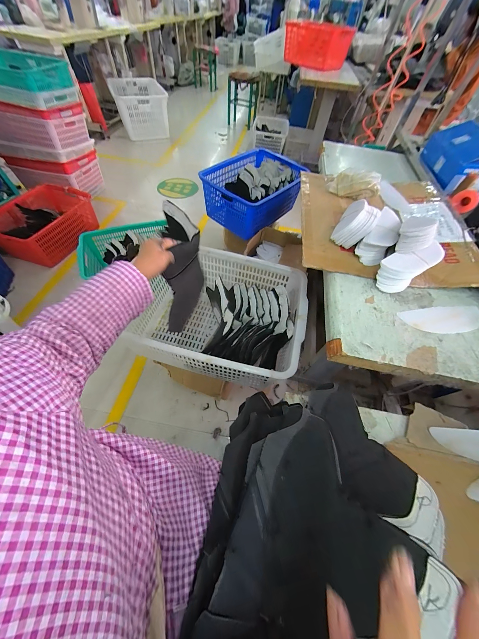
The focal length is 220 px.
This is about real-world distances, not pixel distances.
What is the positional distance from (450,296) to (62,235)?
6.336 ft

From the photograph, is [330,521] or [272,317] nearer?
[330,521]

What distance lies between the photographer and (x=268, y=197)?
1133 millimetres

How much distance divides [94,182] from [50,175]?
1.078ft

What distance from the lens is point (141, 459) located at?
0.339 m

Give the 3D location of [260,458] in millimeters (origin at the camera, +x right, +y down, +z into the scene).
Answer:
(27, 175, 277)

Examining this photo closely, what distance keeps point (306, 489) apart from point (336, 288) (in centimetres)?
42.5

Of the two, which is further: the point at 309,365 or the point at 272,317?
the point at 309,365

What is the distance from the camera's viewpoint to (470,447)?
385 millimetres

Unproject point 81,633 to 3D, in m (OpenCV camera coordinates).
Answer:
(-0.102, 0.202, 0.142)

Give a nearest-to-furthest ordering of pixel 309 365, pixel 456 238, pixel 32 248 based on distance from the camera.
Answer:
pixel 456 238
pixel 309 365
pixel 32 248

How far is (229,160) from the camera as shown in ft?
4.310

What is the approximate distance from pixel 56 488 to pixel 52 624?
0.069 metres

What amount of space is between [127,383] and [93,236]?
0.925 metres

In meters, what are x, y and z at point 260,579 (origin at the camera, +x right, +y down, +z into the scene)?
(0.020, 0.254, 0.216)

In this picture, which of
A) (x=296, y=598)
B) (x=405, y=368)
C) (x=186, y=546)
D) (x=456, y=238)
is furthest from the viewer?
(x=456, y=238)

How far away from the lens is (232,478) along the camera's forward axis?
334 mm

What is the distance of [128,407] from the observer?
1.002 m

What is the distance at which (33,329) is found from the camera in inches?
12.68

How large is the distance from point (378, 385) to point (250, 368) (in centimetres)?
91.4

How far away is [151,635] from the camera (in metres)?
0.224

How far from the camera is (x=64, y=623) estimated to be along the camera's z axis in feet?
0.446

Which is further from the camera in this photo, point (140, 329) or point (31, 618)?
point (140, 329)
